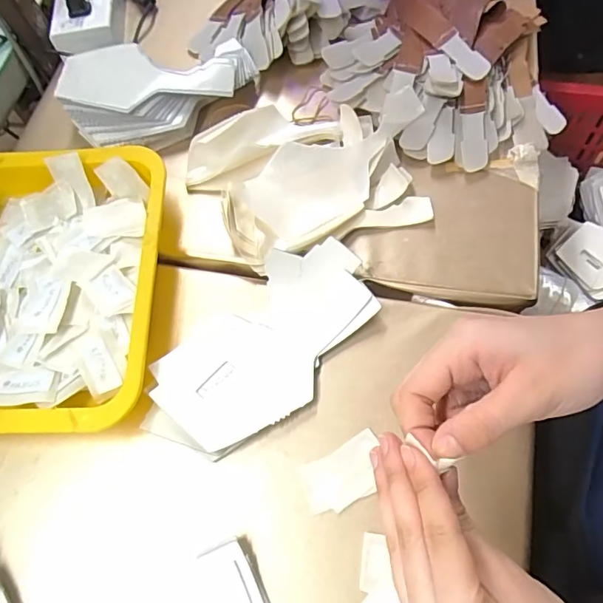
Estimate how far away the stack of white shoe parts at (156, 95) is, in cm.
51.3
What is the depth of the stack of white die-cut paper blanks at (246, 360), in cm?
40.1
